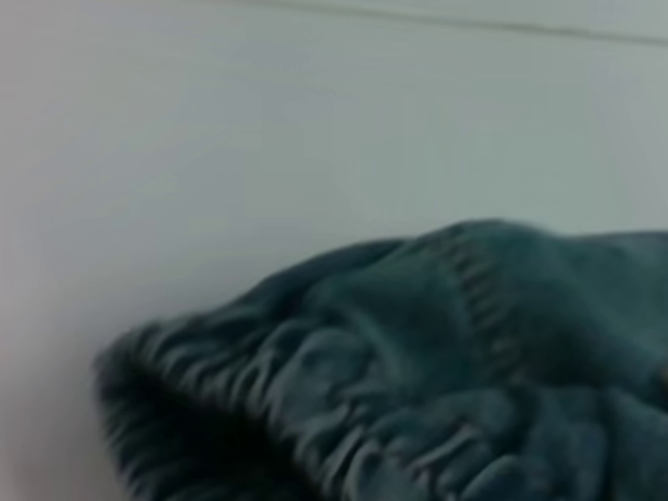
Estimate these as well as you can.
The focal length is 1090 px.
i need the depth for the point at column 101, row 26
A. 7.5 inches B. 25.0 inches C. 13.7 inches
C

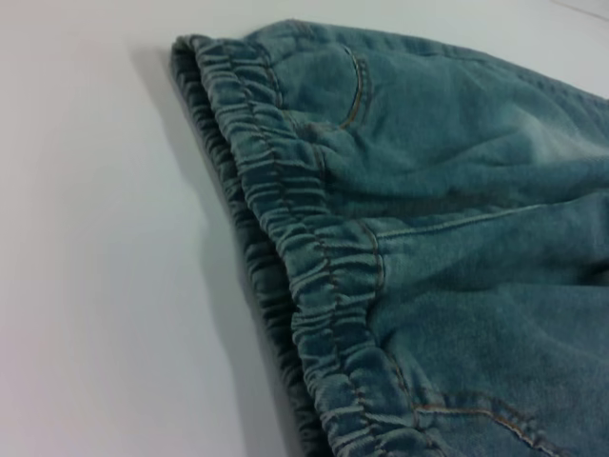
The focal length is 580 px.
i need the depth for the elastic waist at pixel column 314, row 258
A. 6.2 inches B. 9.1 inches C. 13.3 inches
B

